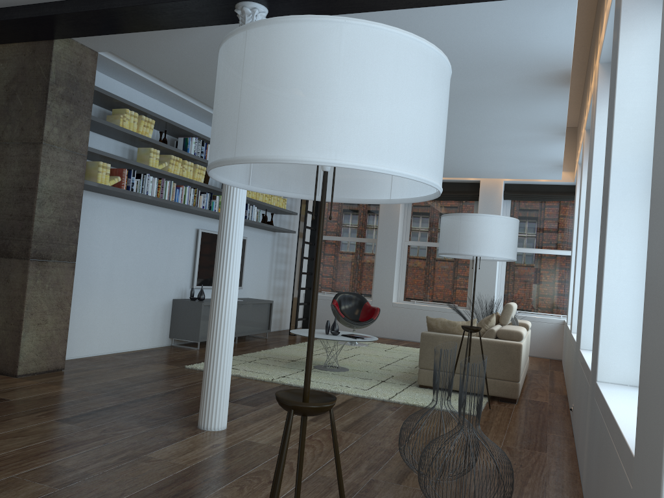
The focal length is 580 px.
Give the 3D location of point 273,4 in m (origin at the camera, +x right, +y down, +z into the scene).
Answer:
(-0.40, -1.67, 3.92)

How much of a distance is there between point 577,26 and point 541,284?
200 inches

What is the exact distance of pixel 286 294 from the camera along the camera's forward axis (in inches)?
417

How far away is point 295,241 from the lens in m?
10.8

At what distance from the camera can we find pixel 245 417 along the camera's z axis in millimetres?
4218

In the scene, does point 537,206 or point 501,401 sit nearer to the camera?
point 501,401

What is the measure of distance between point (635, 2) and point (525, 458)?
2791 mm

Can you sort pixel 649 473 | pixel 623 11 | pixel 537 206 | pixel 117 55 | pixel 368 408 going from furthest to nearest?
1. pixel 537 206
2. pixel 117 55
3. pixel 368 408
4. pixel 623 11
5. pixel 649 473

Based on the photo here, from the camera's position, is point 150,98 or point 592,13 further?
point 150,98

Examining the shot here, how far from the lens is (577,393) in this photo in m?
4.43

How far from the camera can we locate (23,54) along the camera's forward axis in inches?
200

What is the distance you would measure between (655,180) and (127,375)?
488cm

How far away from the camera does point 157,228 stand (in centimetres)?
706

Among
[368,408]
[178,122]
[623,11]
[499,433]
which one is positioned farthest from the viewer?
[178,122]

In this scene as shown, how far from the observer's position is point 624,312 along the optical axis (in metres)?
2.87

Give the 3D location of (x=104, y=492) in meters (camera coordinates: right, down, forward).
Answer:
(-1.06, 1.13, 2.67)

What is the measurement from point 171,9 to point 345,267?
771 cm

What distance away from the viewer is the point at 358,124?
140 cm

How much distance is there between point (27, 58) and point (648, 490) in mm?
5533

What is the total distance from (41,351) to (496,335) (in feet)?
14.2

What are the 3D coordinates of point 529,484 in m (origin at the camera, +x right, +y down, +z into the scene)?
(1.13, 1.35, 3.29)

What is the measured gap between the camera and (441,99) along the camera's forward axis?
1.57 m
